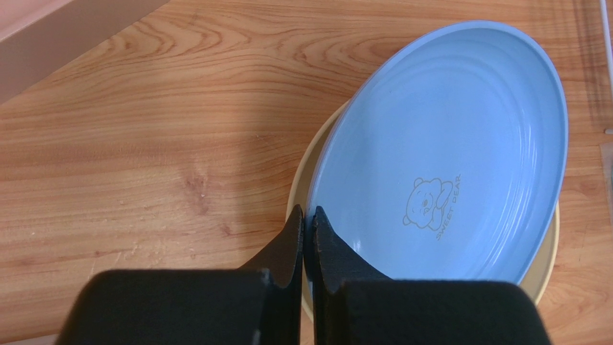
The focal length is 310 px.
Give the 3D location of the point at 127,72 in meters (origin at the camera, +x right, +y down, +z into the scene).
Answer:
(-0.114, -0.064, 0.191)

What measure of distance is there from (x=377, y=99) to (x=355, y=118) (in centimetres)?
1.7

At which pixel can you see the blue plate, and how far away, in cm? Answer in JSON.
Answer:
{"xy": [438, 143], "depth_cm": 18.3}

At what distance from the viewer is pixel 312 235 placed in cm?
11.1

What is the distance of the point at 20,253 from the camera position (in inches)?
7.06

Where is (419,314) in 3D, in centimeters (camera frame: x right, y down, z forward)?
(1.1, 1.4, 3.1)

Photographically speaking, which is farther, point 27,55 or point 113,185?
point 113,185

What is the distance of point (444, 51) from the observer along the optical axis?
0.507 feet

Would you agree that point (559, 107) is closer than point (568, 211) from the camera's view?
Yes

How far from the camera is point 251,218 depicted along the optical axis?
0.677 ft

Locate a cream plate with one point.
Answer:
(302, 179)

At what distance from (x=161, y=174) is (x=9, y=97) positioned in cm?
9.2

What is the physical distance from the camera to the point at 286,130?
211 mm

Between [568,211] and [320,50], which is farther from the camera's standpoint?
[568,211]

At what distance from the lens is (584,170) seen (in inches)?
10.36

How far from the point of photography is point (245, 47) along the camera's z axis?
20.6 cm

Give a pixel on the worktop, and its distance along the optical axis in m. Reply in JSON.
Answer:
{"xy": [144, 143], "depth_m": 0.193}

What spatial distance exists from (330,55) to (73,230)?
0.198m

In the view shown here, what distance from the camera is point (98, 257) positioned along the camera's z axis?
188mm

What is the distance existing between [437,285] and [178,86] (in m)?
0.203
